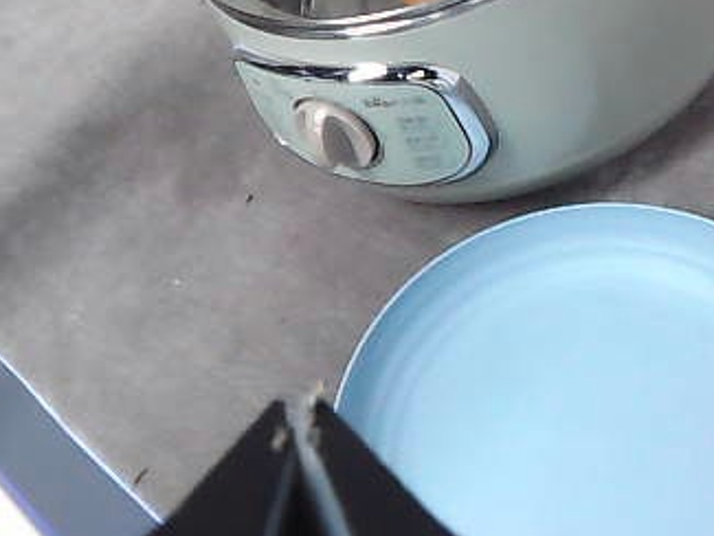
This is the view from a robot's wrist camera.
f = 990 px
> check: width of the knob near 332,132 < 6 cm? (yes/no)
yes
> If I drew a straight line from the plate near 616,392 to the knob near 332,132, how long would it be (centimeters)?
15.4
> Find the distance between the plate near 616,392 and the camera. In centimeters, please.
39.1
